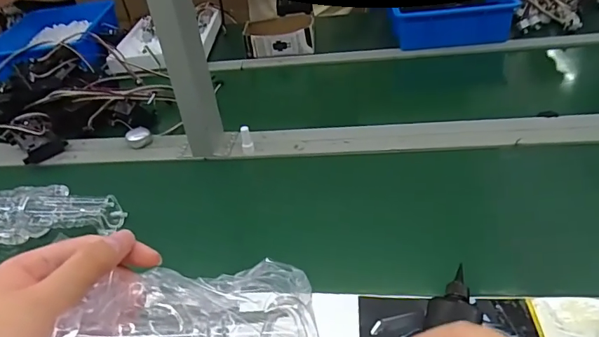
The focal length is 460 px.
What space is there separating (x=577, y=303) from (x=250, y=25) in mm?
966

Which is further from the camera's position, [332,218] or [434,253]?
[332,218]

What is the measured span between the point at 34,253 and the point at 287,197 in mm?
550

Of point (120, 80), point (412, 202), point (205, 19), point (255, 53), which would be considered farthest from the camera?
point (205, 19)

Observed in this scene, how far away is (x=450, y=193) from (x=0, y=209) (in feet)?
2.160

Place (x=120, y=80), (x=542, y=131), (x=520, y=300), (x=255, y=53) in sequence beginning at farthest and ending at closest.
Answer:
(x=255, y=53)
(x=120, y=80)
(x=542, y=131)
(x=520, y=300)

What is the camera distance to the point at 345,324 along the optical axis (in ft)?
1.644

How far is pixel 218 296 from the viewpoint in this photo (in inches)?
9.87

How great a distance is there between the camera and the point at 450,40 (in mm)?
1075

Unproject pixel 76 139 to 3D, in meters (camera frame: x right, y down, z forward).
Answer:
(-0.441, -0.057, 0.896)

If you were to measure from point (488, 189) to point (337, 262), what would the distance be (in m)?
0.249

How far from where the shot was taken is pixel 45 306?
21.5cm

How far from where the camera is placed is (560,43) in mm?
1058

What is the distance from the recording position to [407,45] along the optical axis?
1.104 meters

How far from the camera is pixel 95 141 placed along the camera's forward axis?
0.898 m

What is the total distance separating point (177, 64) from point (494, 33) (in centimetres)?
74.7

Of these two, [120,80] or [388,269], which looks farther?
[120,80]

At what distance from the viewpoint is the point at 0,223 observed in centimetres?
64.4

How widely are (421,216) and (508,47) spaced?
57.2 centimetres

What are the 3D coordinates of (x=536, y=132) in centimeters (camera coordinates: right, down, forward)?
(42.0, -6.5, 81.3)

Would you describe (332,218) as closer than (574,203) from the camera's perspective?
No

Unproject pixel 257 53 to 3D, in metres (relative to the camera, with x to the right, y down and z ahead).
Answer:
(-0.105, -0.286, 1.130)

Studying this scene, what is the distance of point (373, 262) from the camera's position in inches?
27.43
